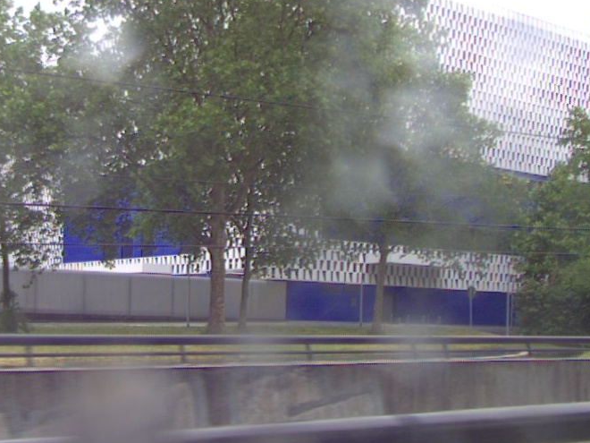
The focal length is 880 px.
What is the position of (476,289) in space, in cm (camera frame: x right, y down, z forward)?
(1549, 593, 8333)

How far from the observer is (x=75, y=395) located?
1065 cm

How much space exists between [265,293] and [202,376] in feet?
177

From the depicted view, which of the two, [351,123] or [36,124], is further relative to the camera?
[351,123]

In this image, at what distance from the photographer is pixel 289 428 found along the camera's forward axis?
1316 cm

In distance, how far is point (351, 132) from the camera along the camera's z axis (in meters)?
40.3

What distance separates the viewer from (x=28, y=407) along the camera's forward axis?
10209mm

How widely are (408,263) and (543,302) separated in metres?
12.7

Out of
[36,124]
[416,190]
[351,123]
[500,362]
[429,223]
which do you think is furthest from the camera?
[429,223]

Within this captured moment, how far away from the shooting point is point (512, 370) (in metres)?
17.0

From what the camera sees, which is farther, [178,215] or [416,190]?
[416,190]

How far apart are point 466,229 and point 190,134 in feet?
89.3

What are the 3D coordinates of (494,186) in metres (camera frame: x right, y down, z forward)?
(10.98, -1.80, 54.96)

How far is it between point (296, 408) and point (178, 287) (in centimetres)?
4775

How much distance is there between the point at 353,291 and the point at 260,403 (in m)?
59.9

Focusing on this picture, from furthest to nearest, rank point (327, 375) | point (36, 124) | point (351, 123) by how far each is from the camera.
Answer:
point (351, 123) → point (36, 124) → point (327, 375)

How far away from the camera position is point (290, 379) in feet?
43.4

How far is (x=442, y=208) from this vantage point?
5878 cm

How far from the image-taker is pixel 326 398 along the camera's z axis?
13763 millimetres

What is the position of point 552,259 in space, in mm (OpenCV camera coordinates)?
(17910, 2797, 69461)

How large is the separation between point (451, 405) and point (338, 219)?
45048 millimetres

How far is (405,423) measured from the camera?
588 inches
